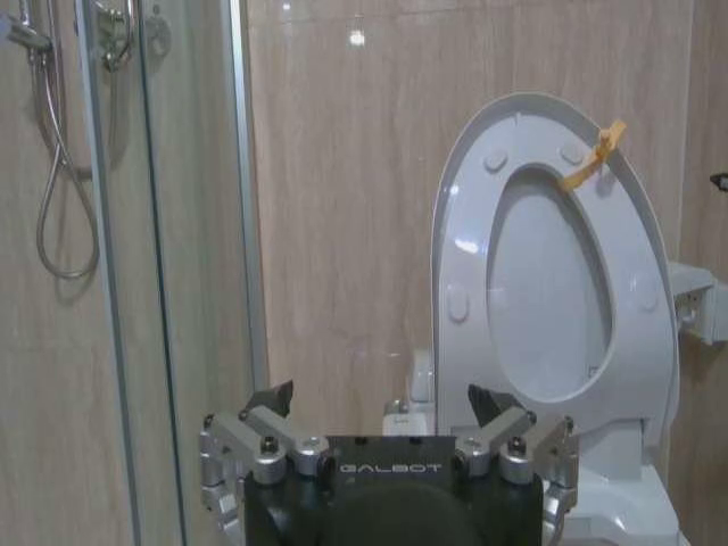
Compute the depth of the lid @ (x=547, y=286) in camera coordinates. Measure in inches. Format: JSON

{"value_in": 25.9}

What is the direct line distance between the lid @ (x=547, y=286) and the spot at (x=354, y=176)? Measure in inches. Format: JSON

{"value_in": 19.2}

Looking at this photo, is the spot at (x=175, y=283) farther from the camera than the spot at (x=55, y=38)? Format: JSON

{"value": false}

Can you tell how far the spot at (x=545, y=36) is from the camera? Measure in inches. Format: JSON

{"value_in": 34.8}

If you measured straight from the spot at (x=55, y=38) to the spot at (x=425, y=155) with a ruler, what would you get? Measure in inches. Format: JSON

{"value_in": 36.7}

Depth estimate for the spot at (x=221, y=346), please. Measure in inches. Format: JSON

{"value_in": 32.7}

